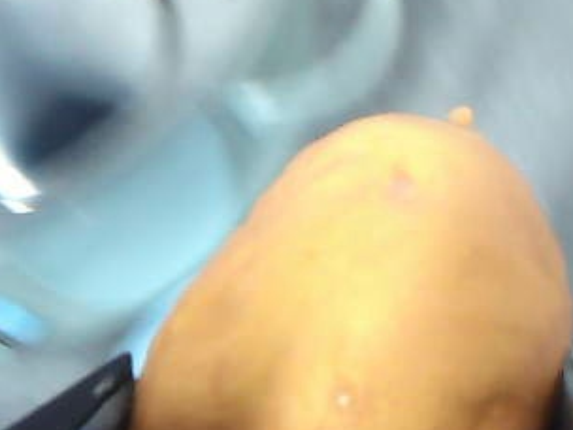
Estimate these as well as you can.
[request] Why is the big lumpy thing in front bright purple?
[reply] It isn't purple; it's an orangey tan-brown.
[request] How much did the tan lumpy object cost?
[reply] Can't tell from the photo.
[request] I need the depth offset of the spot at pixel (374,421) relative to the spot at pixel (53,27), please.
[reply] -257 millimetres.
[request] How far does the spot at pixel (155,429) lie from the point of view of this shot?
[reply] 109 millimetres.
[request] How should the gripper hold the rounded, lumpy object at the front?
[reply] Grip it gently but firmly around its sides, since its rounded, uneven surface could slip.
